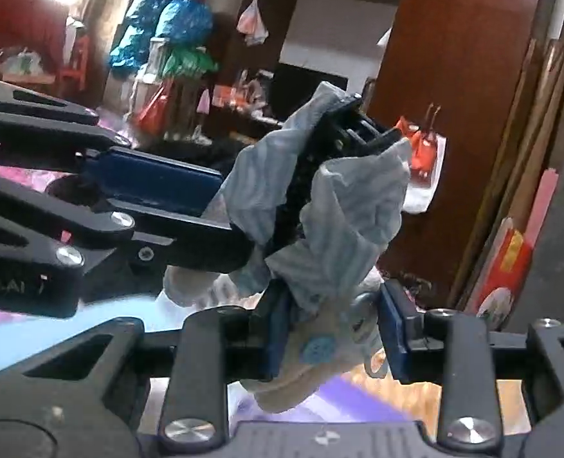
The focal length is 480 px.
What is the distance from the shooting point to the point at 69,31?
9.959 ft

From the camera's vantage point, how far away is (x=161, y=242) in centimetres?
14.4

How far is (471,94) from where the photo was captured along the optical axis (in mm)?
2229

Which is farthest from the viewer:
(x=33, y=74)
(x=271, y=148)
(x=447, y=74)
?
(x=33, y=74)

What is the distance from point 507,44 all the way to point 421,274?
4.222 feet

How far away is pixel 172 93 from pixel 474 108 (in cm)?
189.1

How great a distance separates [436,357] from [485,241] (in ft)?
8.451

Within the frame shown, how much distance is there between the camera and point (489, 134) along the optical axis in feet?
7.214

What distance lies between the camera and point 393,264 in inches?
100.29

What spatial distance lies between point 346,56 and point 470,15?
43.15 inches

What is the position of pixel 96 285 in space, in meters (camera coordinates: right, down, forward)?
(-0.050, 0.016, 0.123)

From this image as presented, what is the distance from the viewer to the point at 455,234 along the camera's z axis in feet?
7.708

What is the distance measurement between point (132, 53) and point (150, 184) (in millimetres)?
3320

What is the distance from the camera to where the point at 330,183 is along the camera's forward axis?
5.47 inches

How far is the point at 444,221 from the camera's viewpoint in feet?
7.786

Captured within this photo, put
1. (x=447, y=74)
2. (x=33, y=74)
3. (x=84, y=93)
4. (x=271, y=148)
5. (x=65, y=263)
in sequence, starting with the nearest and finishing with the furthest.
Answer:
(x=65, y=263), (x=271, y=148), (x=447, y=74), (x=33, y=74), (x=84, y=93)

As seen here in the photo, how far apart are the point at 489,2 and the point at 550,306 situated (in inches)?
66.51

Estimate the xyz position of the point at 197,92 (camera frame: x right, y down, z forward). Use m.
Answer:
(-0.592, -0.918, 3.152)

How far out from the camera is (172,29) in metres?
2.950

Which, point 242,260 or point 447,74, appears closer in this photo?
point 242,260

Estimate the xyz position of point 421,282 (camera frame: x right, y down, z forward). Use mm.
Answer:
(729, 289, 2455)

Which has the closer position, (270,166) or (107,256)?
(107,256)

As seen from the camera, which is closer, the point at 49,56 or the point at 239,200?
the point at 239,200
